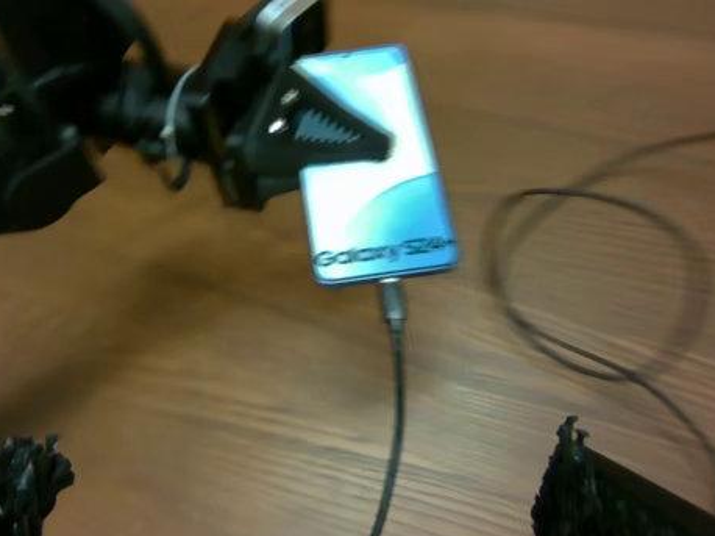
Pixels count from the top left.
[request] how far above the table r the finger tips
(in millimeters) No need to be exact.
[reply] ~364 mm.
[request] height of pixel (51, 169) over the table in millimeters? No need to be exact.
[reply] ~257 mm.
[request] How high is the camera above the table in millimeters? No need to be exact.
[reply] ~463 mm.
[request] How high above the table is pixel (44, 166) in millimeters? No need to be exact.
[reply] ~262 mm.
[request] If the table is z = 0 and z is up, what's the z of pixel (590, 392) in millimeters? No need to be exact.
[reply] ~0 mm.
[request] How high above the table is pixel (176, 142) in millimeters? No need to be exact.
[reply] ~245 mm.
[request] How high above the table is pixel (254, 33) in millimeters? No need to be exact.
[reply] ~274 mm.
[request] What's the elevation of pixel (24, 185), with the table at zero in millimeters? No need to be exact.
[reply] ~260 mm.
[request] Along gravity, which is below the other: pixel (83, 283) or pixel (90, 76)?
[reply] Pixel (83, 283).
